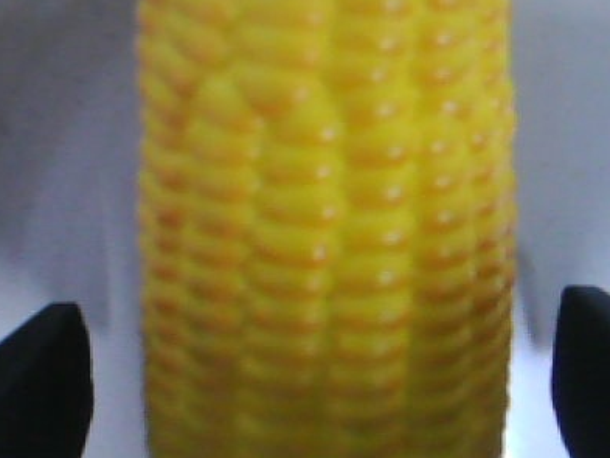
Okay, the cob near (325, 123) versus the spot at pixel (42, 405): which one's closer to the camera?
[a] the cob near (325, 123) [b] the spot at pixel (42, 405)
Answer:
a
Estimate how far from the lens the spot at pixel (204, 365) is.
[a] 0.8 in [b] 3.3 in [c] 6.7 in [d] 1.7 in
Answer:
b
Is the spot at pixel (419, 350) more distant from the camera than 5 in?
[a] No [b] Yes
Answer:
a
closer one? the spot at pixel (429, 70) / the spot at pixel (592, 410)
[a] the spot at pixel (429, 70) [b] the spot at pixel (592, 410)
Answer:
a
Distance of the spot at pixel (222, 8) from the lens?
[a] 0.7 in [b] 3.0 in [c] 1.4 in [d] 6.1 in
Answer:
b
